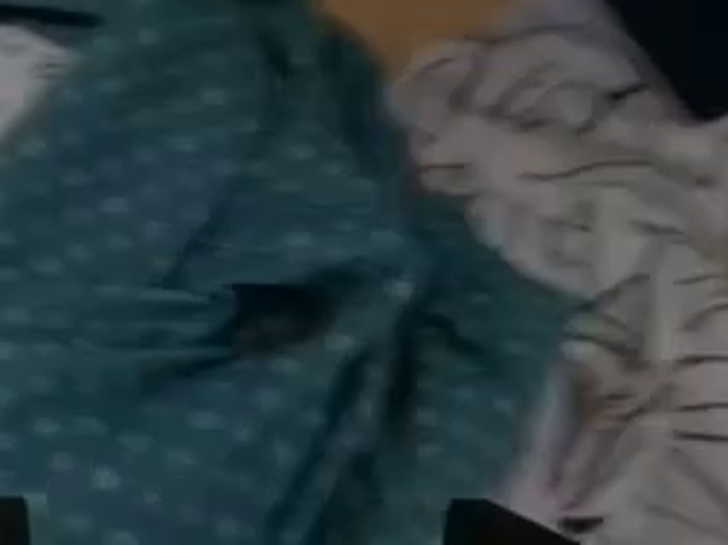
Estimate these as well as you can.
Question: What is the depth value of the spot at (163,459)?
a: 9.7 cm b: 15.3 cm
Answer: b

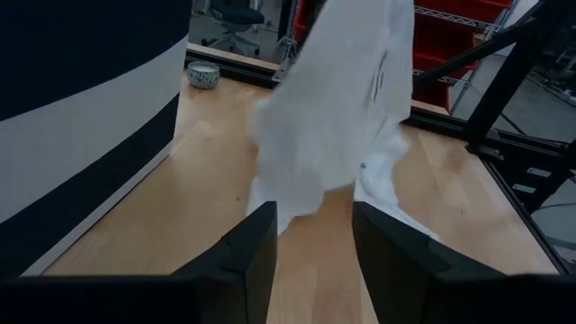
Question: What is the depth value of the spot at (262,276)?
a: 25.8 cm b: 7.7 cm c: 14.1 cm
Answer: b

